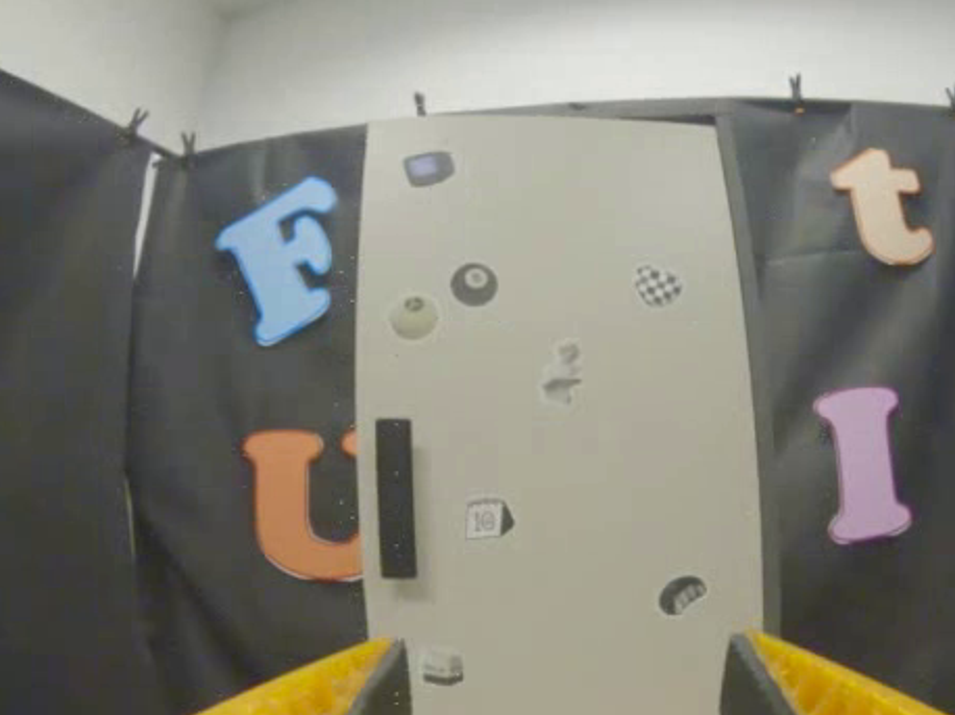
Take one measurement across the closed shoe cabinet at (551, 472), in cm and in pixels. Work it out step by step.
True size ≈ 37.8 cm
Edges: (359, 485), (758, 460)
Size in the image = √((758 - 359)² + (485 - 460)²) = 400 px
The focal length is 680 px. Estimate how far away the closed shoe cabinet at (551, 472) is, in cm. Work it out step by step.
Distance from the camera = focal length · true size / size in the image = 680 · 37.8 / 400 = 64.3 cm
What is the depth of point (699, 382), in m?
0.65
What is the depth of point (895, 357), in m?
1.26
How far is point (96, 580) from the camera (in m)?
1.14
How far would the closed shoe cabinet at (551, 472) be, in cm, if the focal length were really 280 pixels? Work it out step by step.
Distance from the camera = focal length · true size / size in the image = 280 · 37.8 / 400 = 26.5 cm
